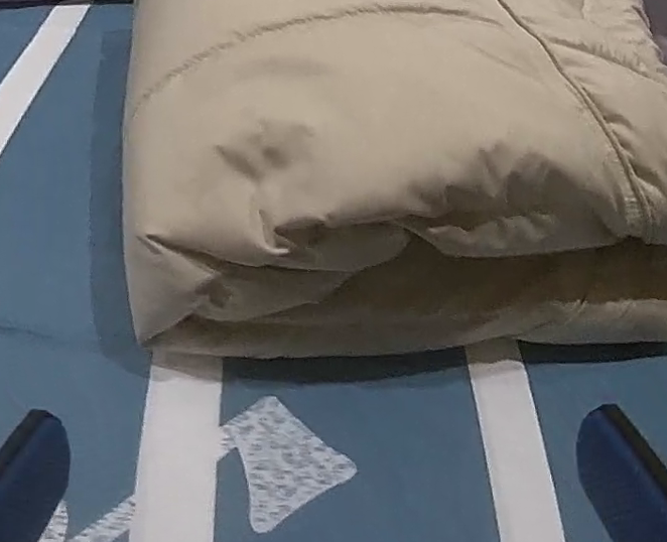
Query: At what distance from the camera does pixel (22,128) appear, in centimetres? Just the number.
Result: 30.9
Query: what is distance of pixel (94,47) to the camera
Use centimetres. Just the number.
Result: 37.7
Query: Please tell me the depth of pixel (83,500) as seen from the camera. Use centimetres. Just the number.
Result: 19.2
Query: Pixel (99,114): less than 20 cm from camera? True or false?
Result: False
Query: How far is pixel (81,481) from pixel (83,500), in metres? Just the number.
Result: 0.007
